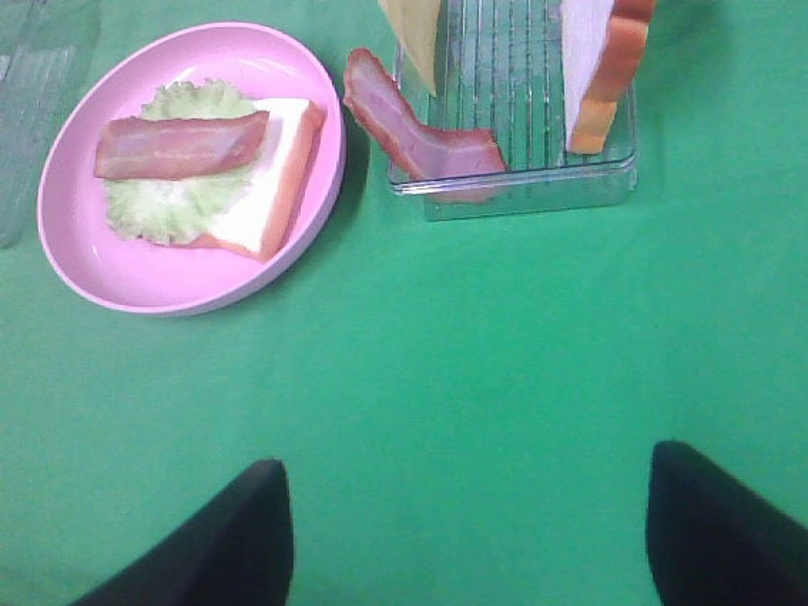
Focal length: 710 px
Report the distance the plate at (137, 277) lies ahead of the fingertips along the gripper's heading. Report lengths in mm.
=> Approx. 339 millimetres.
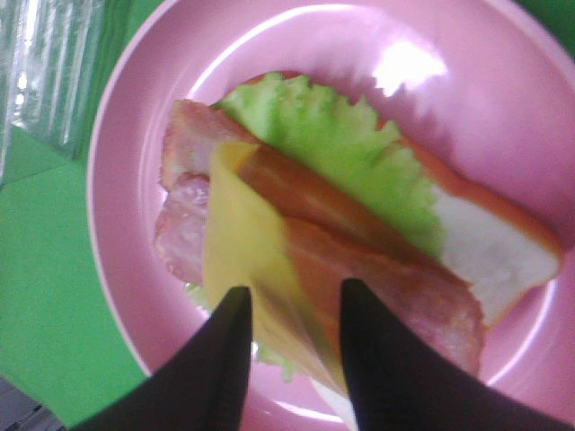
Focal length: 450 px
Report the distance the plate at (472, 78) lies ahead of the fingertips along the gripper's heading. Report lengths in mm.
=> Approx. 55 millimetres.
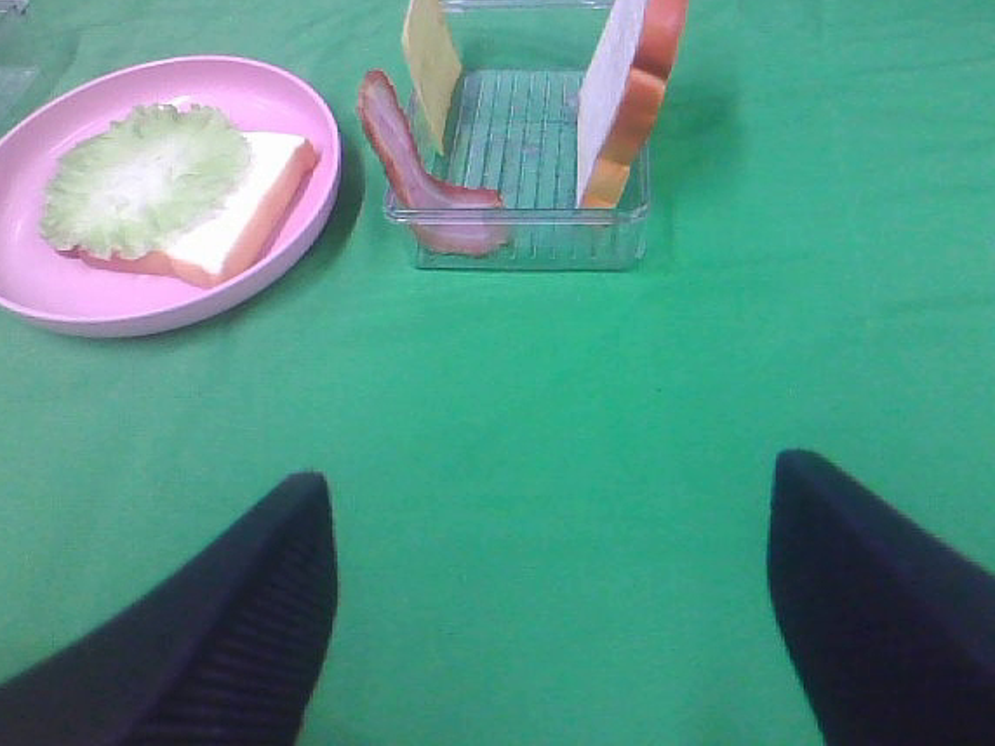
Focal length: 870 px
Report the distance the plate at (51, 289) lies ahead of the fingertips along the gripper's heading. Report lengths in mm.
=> Approx. 344 millimetres.
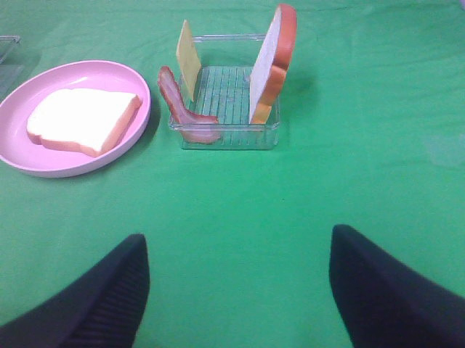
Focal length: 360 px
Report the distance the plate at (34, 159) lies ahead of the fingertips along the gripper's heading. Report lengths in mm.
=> Approx. 341 millimetres.
